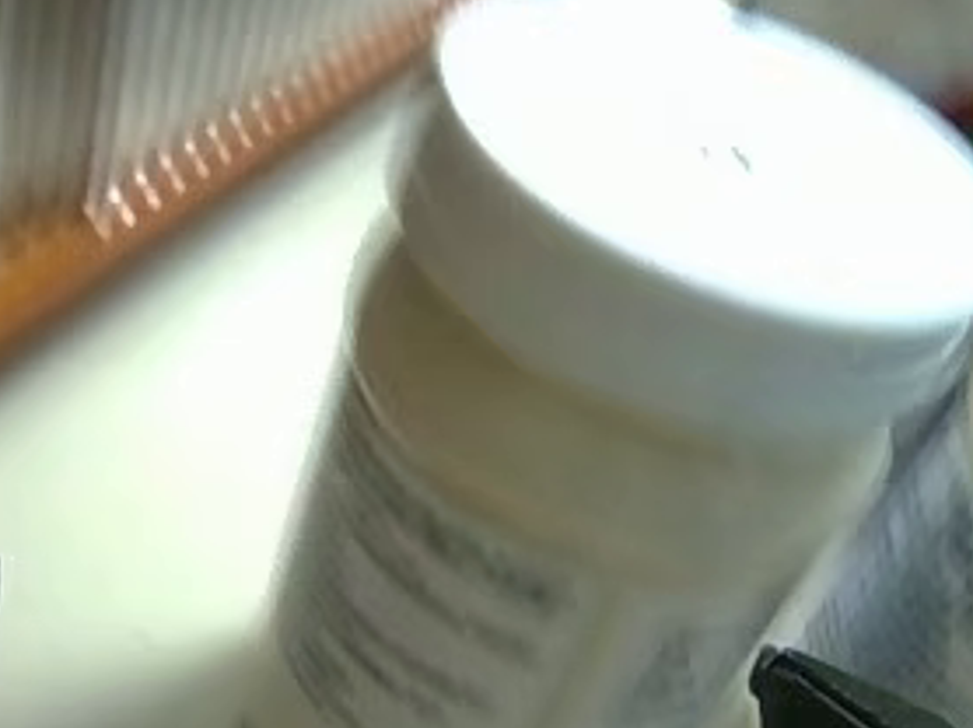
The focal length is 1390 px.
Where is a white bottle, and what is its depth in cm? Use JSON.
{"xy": [666, 285], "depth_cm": 11.8}
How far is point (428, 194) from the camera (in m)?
0.132
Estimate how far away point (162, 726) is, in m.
0.190
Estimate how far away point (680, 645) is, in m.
0.143
